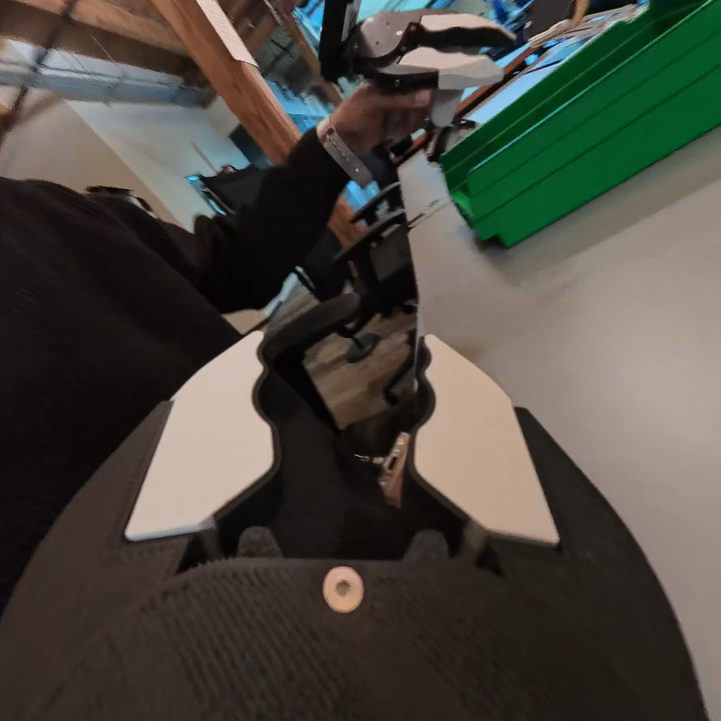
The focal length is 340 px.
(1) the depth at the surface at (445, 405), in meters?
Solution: 0.093 meters
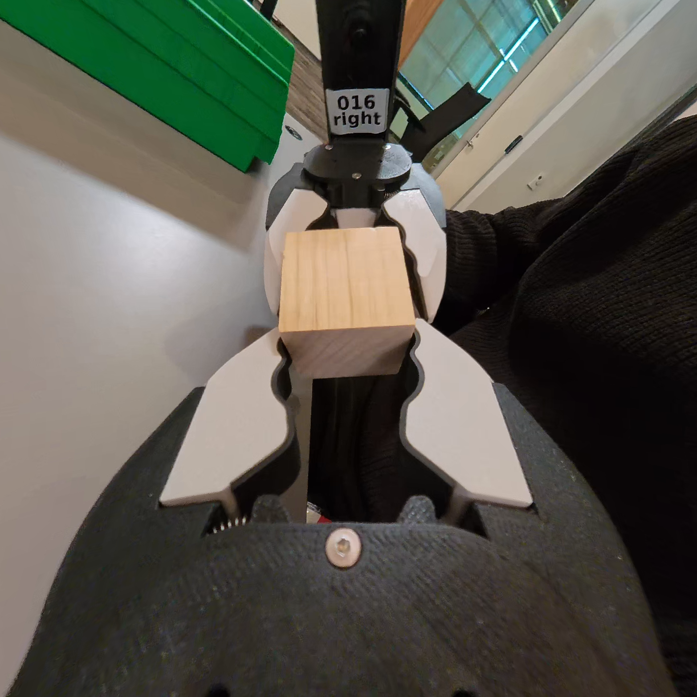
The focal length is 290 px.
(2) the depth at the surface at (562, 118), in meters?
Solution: 2.321 meters
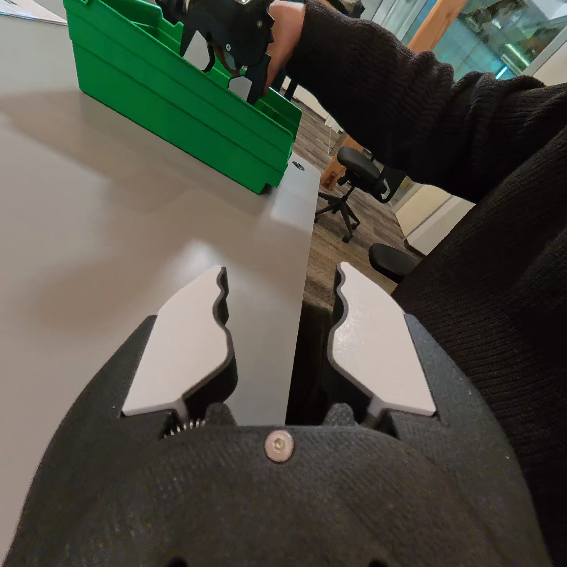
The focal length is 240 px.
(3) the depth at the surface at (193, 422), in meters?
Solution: 0.067 meters
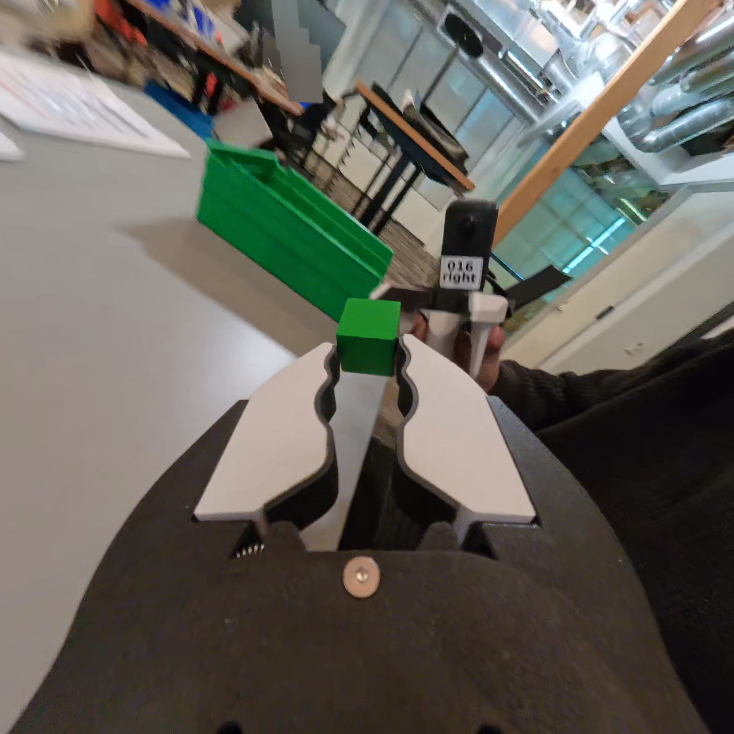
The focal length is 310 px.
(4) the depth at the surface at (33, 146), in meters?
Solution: 0.343 meters
